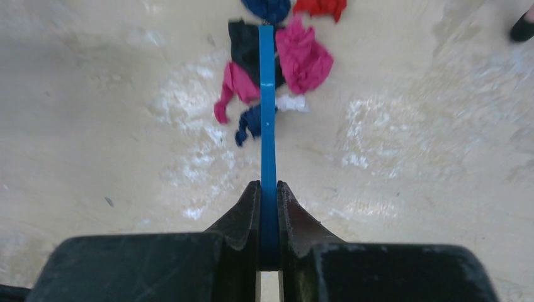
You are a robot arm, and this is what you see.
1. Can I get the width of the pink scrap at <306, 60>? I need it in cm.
4.7 cm
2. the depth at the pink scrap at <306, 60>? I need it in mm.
275 mm
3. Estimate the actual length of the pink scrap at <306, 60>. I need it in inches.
2.7 in
